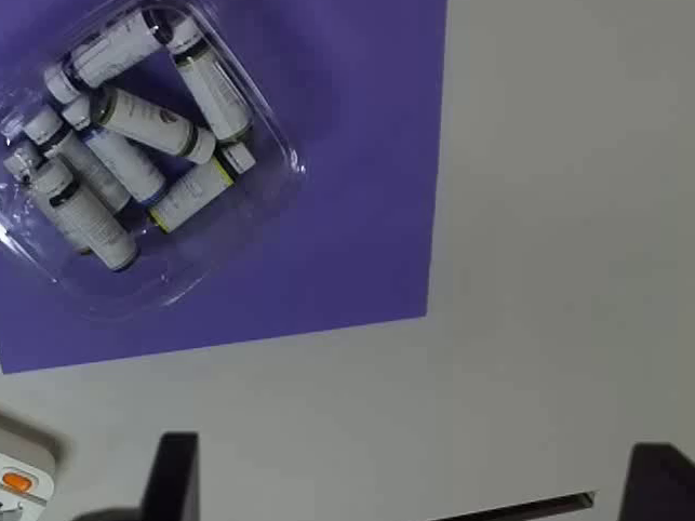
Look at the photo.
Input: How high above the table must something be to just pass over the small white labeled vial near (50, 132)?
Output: 45 millimetres.
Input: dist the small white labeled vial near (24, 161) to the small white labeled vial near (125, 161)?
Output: 59 millimetres.
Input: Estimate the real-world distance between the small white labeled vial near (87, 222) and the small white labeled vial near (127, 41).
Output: 109 millimetres.
